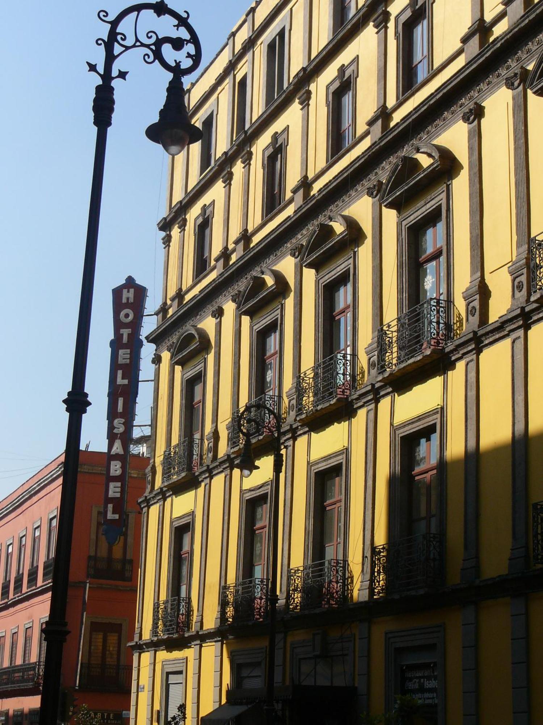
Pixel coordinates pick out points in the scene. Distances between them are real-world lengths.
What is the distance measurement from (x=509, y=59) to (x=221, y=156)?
46.1ft

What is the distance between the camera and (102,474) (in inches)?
1885

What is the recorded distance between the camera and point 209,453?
30969mm

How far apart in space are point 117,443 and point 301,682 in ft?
43.2

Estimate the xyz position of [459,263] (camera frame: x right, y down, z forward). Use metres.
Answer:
(3.53, -1.85, 21.47)

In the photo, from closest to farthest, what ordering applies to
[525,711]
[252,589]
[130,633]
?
1. [525,711]
2. [252,589]
3. [130,633]

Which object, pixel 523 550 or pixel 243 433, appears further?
pixel 243 433

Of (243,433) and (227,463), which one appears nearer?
(243,433)

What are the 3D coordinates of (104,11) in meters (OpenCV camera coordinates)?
(-1.76, -3.68, 12.04)

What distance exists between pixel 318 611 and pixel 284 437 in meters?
4.76

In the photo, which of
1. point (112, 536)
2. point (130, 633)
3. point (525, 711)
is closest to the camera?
point (525, 711)

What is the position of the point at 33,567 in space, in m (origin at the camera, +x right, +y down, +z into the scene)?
(-10.67, 9.14, 51.31)

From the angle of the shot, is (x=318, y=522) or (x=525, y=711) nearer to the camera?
(x=525, y=711)

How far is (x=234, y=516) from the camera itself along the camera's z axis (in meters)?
29.0

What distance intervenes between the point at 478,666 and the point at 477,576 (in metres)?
1.48

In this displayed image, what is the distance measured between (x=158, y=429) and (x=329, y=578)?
13.0 meters

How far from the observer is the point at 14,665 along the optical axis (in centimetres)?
5181

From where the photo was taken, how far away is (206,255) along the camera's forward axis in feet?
114

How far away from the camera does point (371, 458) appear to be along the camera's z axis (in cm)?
2317

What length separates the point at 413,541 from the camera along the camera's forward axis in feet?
69.7

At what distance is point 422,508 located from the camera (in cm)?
2172

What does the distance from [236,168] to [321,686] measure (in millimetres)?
16259

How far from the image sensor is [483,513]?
770 inches
